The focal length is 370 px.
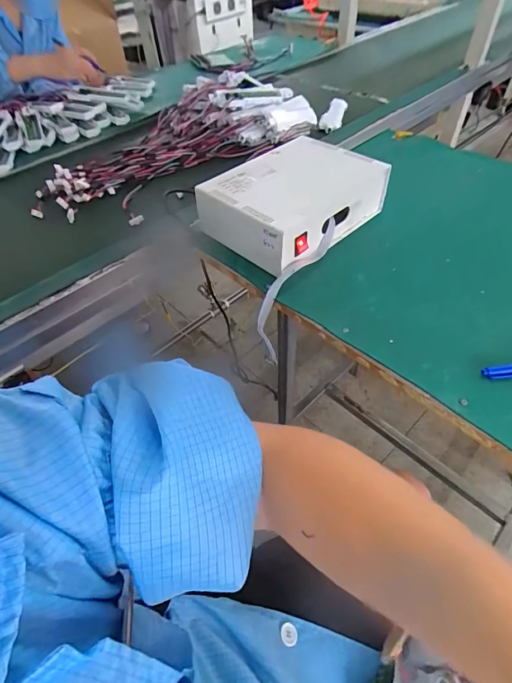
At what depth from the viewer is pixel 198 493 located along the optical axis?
0.210 m

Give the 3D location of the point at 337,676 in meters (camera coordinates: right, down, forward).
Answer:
(0.083, 0.343, 0.382)

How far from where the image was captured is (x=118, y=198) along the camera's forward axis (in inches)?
25.63

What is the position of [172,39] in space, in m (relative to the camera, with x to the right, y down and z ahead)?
(-0.421, -1.521, 1.875)

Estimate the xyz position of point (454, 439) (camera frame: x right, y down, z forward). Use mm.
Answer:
(600, 296, 1125)

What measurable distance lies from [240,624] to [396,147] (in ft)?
2.964

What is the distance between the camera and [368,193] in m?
0.588

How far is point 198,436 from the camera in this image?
0.223 metres

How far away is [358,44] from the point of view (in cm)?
124.9

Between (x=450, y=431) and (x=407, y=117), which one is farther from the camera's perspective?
(x=450, y=431)

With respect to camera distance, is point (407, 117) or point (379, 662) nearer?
point (379, 662)

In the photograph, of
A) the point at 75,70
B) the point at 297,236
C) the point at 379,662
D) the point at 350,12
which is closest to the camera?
the point at 379,662

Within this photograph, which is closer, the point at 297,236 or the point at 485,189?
the point at 297,236

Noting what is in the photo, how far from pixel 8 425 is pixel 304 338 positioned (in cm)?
118.4

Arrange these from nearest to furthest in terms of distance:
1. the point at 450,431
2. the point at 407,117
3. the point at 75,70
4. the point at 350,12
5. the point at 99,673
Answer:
the point at 99,673
the point at 75,70
the point at 407,117
the point at 450,431
the point at 350,12

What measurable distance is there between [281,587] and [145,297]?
0.641 metres

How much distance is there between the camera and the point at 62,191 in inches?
25.41

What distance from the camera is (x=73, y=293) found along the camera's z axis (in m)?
0.521

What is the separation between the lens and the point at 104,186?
64.9 cm

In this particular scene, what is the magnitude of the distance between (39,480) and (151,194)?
556 millimetres

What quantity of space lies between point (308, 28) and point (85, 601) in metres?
2.447

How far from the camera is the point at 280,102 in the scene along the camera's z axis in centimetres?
79.2

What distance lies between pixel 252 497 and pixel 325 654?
29.0cm
